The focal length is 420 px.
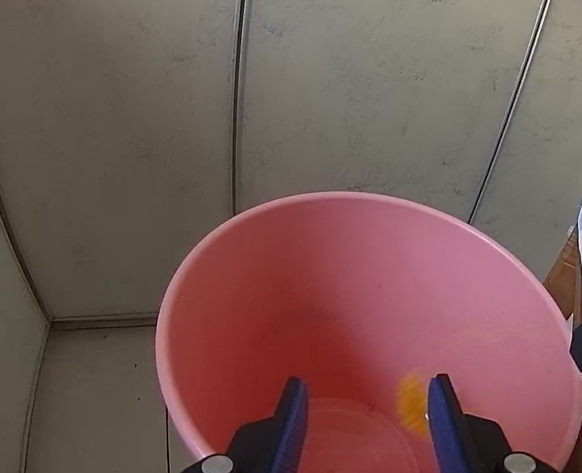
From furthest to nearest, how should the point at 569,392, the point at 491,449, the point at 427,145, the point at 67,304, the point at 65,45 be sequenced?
1. the point at 67,304
2. the point at 427,145
3. the point at 65,45
4. the point at 569,392
5. the point at 491,449

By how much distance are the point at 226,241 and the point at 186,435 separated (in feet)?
0.401

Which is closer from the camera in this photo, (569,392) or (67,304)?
(569,392)

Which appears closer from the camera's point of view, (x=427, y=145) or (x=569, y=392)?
(x=569, y=392)

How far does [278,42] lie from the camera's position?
18.45 inches

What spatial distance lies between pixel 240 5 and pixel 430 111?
29.4cm

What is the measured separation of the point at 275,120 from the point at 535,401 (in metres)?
0.447

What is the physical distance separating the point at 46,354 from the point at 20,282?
16.9 cm

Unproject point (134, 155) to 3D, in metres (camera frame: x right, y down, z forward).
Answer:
(-0.215, -0.112, 0.533)

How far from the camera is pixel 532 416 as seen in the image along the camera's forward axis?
195 mm

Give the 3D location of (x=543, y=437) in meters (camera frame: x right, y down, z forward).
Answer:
(0.128, 0.104, 0.169)

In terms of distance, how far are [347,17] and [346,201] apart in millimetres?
299

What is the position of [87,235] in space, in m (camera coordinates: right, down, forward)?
(-0.320, -0.010, 0.599)

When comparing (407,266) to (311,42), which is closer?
(407,266)

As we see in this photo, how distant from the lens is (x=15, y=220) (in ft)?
1.821

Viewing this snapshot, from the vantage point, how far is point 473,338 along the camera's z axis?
0.272m

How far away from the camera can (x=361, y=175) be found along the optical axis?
0.603 m

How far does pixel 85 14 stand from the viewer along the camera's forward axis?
404mm

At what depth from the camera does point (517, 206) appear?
2.206ft

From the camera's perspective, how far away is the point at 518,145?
23.26 inches

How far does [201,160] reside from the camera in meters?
0.555

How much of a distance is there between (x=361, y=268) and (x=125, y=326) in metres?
0.598

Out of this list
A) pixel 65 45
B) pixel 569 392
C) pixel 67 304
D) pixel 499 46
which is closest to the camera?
pixel 569 392
